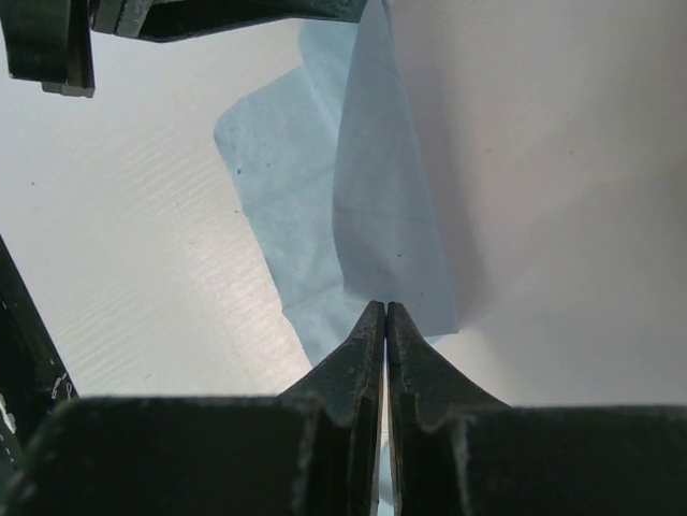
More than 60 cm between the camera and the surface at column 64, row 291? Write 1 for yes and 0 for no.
0

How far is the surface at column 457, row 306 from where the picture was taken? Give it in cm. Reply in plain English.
Roughly 18.7 cm from the viewpoint.

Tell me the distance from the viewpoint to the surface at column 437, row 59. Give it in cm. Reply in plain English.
It's about 19.2 cm away.

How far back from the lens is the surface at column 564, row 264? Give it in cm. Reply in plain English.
The surface at column 564, row 264 sits about 17.5 cm away.

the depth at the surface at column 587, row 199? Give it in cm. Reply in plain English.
Its depth is about 17.3 cm.

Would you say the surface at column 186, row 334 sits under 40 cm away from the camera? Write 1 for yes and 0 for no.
1

